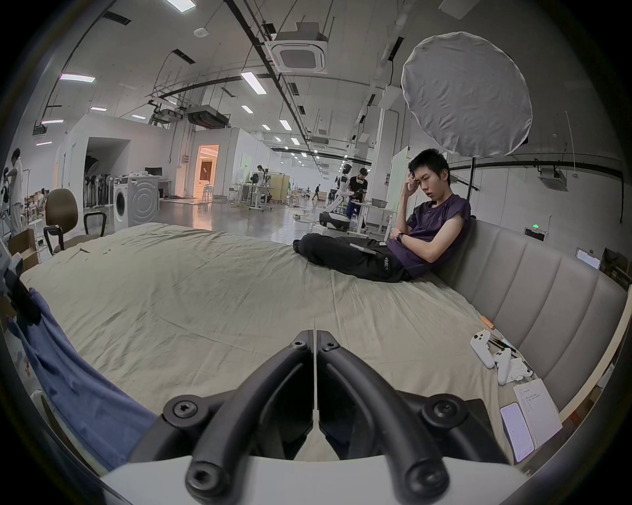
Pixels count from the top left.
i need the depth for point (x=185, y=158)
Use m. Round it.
5.7 metres
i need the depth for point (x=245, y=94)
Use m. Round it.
4.8 metres
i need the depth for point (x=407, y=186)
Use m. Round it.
0.9 metres
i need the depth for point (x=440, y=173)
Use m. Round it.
0.7 metres
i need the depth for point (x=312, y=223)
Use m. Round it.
4.6 metres
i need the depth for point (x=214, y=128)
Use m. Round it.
5.6 metres
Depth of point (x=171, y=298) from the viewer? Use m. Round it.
0.4 metres
